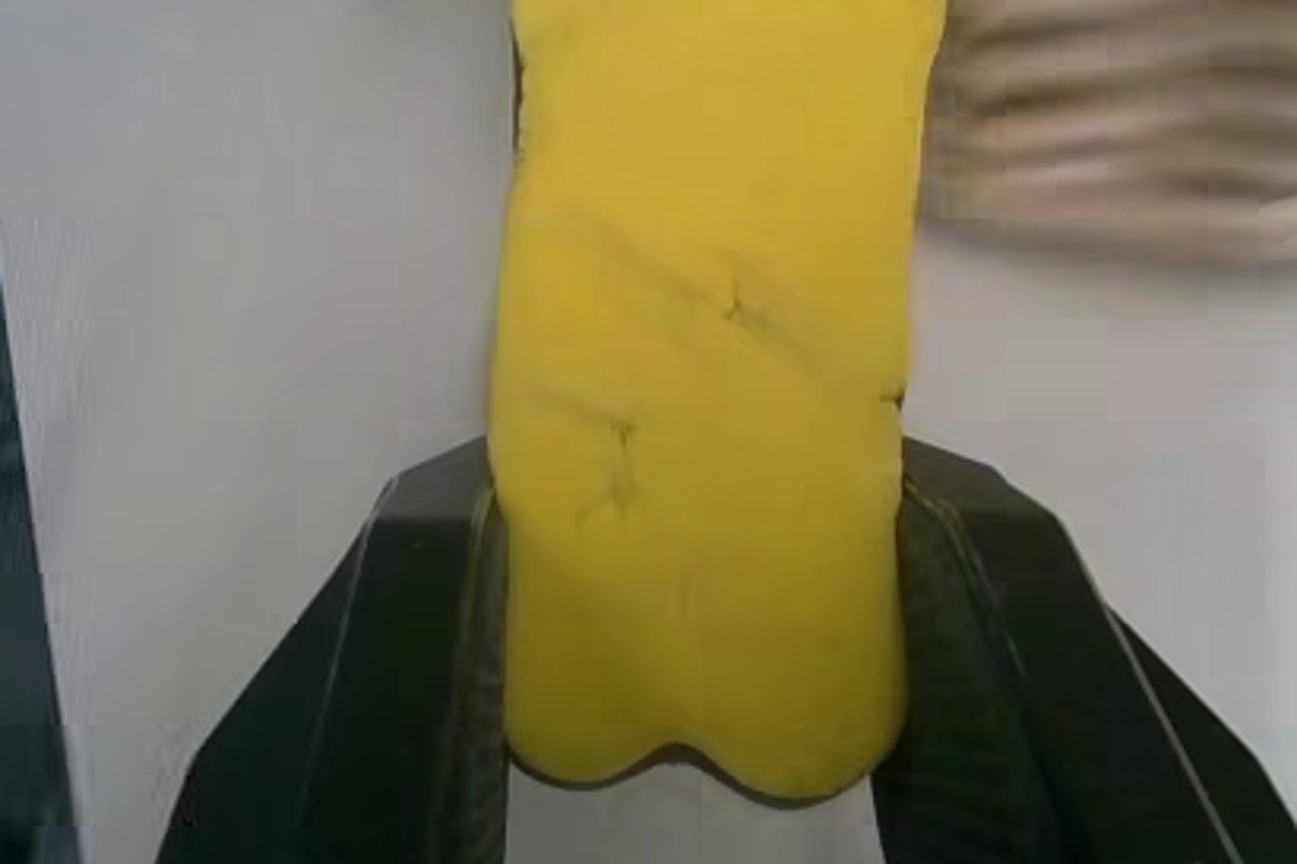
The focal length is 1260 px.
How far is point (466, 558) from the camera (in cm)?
7.4
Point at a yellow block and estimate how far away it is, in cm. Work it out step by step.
Position in the image: (703, 340)
Endpoints: (494, 336), (908, 361)
Size in the image = √((908 - 494)² + (361 - 336)²) = 415 px
Real size ≈ 2.8 cm
Distance from the camera = focal length × real size / size in the image = 1260 × 2.8 / 415 = 8.5 cm
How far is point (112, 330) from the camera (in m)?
0.217
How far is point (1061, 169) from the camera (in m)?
0.139
